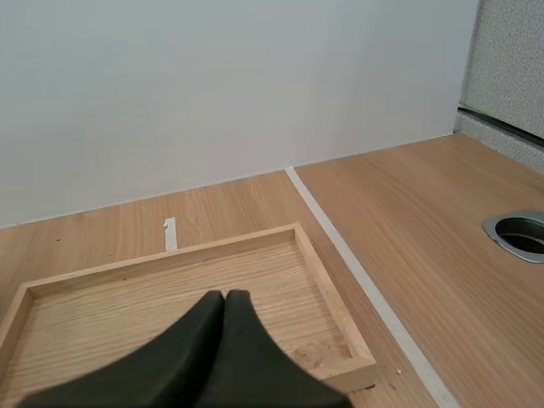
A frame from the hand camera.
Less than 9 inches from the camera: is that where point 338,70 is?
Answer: no
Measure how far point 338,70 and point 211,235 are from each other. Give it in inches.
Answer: 10 inches
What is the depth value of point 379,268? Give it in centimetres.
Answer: 33 centimetres
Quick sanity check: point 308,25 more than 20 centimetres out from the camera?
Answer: yes
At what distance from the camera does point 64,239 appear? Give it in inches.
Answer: 16 inches
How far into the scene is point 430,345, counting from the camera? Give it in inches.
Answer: 10 inches
